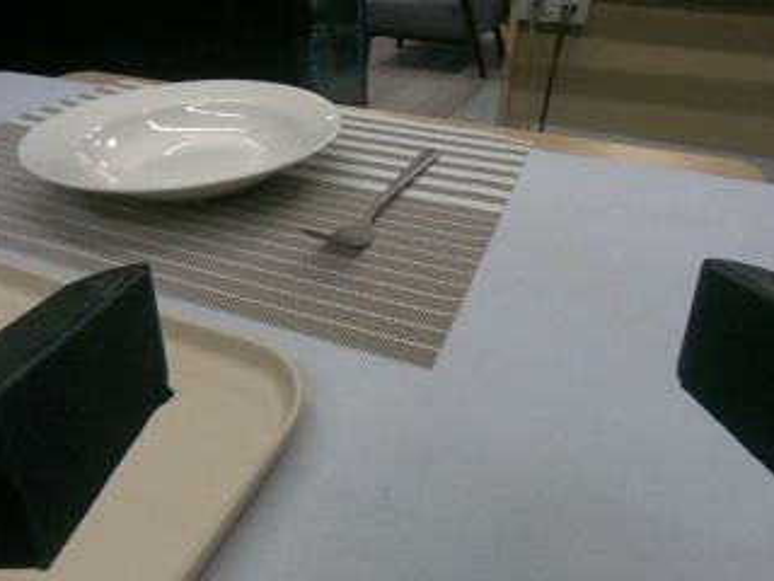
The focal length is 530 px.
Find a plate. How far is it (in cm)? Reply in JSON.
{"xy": [180, 131], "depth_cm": 42.3}
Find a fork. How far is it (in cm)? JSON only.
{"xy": [376, 209], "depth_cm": 33.5}
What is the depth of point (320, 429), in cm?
20.2
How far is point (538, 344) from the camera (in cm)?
24.1
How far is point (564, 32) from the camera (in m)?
1.368
